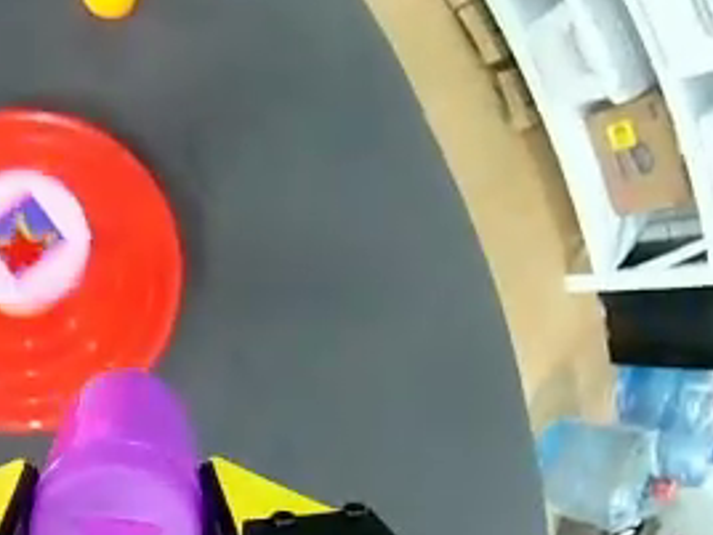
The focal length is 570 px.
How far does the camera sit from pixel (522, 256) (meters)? It's about 1.553 m away.
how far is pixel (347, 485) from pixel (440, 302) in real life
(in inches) Roughly 5.6 in.
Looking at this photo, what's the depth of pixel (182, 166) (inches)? The depth is 12.2 in.
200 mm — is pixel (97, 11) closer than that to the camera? No.
